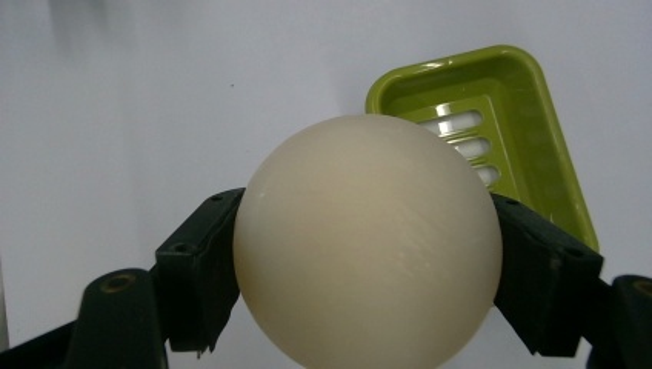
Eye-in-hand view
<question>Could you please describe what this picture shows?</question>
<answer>A black gripper holds a large, round, cream-coloured object above a white surface, with a green slotted dish partly hidden behind it.</answer>
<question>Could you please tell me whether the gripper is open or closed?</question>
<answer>The gripper is closed around an object, with its fingers held apart by it.</answer>
<question>Quick check: how far is the green slotted soap dish at x=523, y=131 from the cream-coloured round soap bar at x=368, y=243 in mm? Roughly is fine.</question>
<answer>roughly 158 millimeters</answer>
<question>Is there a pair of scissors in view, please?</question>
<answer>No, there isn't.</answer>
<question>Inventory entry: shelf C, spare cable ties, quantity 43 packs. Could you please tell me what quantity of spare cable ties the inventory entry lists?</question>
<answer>The entry lists 43 packs of spare cable ties.</answer>
